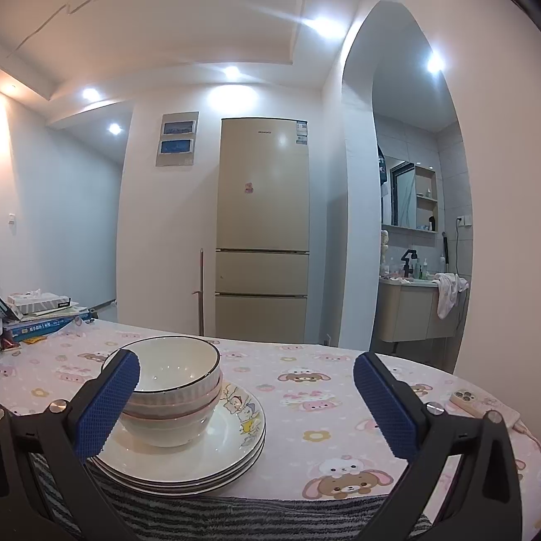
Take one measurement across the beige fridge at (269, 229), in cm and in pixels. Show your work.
True span: about 51.5 cm
Edges: (217, 228), (308, 231)
Apparent span = sqrt((308 - 217)^2 + (231 - 228)^2) = 91 px
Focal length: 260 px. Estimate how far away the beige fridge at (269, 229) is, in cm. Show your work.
Depth = focal length * true span / apparent span = 260 * 51.5 / 91 = 147.1 cm
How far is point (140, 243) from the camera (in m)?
1.938
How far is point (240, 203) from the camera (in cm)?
139.8
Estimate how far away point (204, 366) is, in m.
0.250
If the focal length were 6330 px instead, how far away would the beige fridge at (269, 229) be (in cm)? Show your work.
Depth = focal length * true span / apparent span = 6330 * 51.5 / 91 = 3582.4 cm
